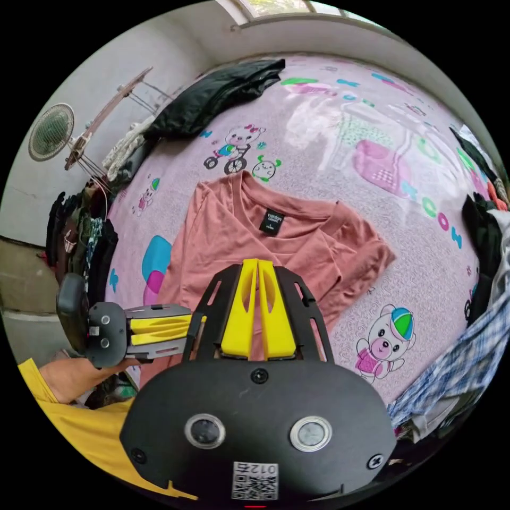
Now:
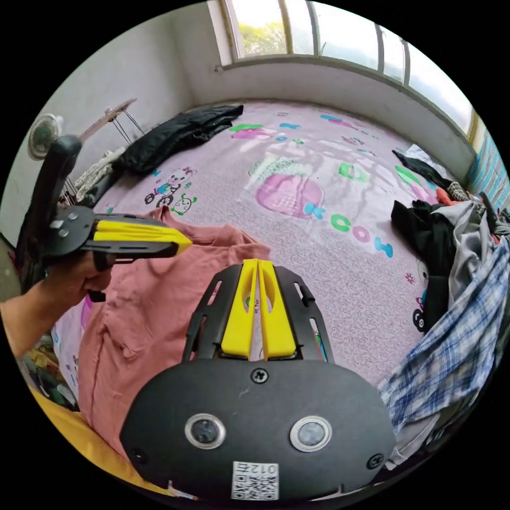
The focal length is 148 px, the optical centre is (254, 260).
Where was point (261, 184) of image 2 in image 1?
[353, 150]
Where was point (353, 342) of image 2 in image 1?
[429, 321]
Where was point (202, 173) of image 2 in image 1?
[274, 131]
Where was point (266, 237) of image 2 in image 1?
[374, 215]
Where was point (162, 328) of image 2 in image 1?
hidden
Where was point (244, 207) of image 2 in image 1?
[344, 177]
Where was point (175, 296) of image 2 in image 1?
hidden
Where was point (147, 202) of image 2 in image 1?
[210, 166]
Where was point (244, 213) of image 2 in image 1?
[347, 184]
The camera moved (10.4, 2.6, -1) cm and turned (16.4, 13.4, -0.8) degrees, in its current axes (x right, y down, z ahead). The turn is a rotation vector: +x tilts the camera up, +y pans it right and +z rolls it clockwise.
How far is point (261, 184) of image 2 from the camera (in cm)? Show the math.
Same point in image 1: (353, 150)
Lens distortion: too large to triangulate
Depth by eye ≈ 26.3 cm
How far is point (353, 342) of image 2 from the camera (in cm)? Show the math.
Same point in image 1: (429, 321)
Lens distortion: too large to triangulate
Depth by eye ≈ 14.3 cm
